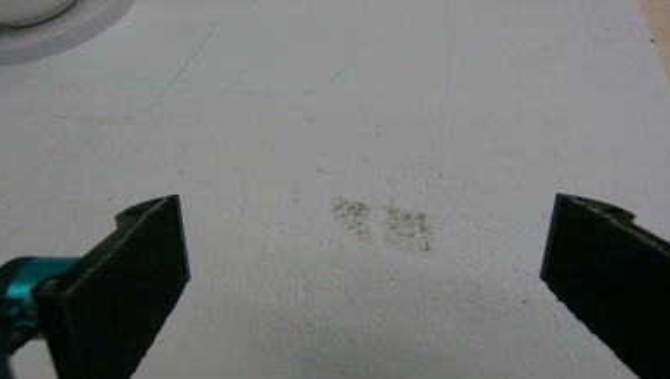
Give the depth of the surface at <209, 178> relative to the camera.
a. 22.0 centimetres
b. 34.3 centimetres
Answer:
a.
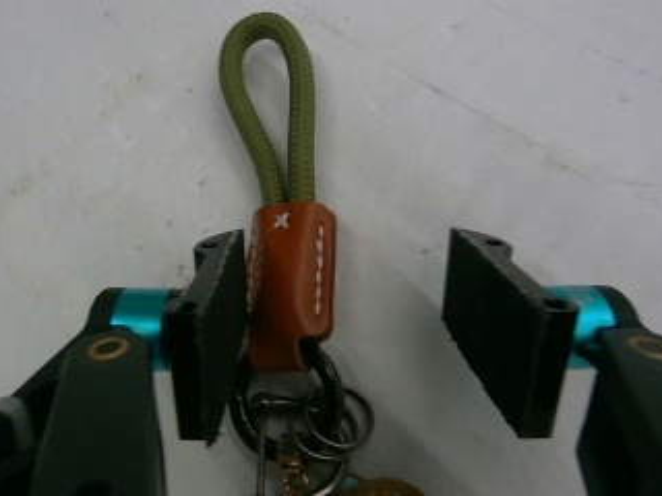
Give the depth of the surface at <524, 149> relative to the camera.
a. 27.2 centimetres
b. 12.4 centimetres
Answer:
b.
